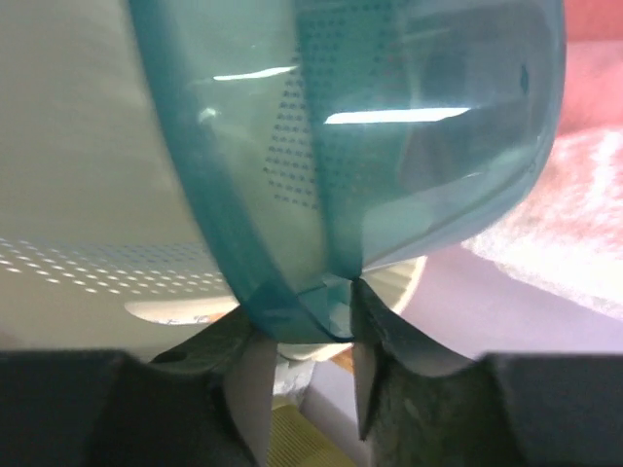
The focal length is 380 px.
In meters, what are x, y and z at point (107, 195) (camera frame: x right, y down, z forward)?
(-0.104, -0.021, 0.189)

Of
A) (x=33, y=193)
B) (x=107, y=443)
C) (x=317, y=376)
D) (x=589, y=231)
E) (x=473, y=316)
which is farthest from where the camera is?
(x=317, y=376)

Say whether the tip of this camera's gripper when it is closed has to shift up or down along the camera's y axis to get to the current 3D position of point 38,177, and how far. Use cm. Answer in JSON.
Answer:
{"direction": "up", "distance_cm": 4.7}

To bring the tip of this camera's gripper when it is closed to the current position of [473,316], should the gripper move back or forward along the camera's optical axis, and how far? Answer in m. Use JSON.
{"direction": "forward", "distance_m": 0.315}

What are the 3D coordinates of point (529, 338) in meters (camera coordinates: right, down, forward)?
(0.241, 0.113, 0.425)

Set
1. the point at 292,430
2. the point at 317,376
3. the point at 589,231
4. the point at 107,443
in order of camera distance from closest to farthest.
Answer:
the point at 107,443 < the point at 589,231 < the point at 292,430 < the point at 317,376

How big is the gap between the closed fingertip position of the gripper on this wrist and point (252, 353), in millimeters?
75

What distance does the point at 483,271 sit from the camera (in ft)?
1.515

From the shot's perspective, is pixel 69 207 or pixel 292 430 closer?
pixel 69 207

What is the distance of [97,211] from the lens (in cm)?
18.7

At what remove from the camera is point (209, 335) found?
0.278ft

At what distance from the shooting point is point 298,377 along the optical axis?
58.7 centimetres

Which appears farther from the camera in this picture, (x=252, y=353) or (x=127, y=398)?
(x=252, y=353)

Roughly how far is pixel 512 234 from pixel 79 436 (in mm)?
236

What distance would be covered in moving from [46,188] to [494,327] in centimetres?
45.3

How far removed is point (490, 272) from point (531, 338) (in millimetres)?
84

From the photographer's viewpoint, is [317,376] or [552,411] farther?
[317,376]

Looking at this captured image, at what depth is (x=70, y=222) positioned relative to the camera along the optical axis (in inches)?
7.13

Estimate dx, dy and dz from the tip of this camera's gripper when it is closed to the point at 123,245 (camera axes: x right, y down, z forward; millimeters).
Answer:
(-95, -15, 40)

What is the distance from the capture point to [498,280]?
450 mm

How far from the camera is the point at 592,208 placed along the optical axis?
210mm

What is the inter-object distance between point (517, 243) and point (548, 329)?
10.06 inches

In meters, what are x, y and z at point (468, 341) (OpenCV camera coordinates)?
(0.189, 0.127, 0.466)

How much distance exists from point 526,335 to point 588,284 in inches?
10.01

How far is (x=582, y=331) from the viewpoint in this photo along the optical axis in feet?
1.296

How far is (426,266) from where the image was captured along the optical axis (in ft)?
1.660

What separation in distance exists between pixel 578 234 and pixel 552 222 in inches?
0.56
